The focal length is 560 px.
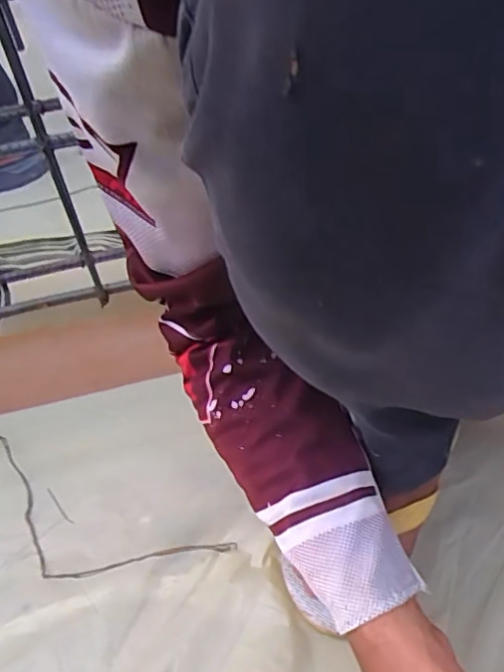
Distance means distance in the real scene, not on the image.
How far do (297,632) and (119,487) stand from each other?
221mm

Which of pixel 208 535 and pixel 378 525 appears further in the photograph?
pixel 208 535

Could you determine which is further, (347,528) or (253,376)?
(253,376)

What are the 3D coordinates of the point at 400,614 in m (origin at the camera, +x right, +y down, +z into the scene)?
(0.077, 0.145, 0.276)

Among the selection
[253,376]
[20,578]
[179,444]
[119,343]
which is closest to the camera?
[253,376]

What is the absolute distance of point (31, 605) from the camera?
43.1cm

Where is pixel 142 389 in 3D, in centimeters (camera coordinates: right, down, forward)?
(-11.5, 5.8, 59.0)

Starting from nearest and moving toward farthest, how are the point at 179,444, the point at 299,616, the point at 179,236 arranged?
the point at 179,236
the point at 299,616
the point at 179,444

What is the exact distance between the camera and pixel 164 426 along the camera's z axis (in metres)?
0.56

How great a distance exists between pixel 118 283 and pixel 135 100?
0.43 metres

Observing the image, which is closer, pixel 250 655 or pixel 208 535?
pixel 250 655

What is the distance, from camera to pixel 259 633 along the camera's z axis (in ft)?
1.27

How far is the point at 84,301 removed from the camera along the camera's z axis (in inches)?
24.98

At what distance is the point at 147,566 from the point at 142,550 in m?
0.03

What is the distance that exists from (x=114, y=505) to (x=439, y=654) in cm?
32.7

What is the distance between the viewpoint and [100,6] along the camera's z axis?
214 mm

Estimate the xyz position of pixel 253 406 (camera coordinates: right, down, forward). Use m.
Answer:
(0.001, 0.044, 0.339)

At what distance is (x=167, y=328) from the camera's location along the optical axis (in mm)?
374

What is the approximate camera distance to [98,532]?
0.48m

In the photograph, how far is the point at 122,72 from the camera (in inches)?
9.01

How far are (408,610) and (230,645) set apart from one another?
16.0 centimetres

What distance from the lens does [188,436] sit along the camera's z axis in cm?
55.1

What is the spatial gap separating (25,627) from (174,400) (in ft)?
0.81
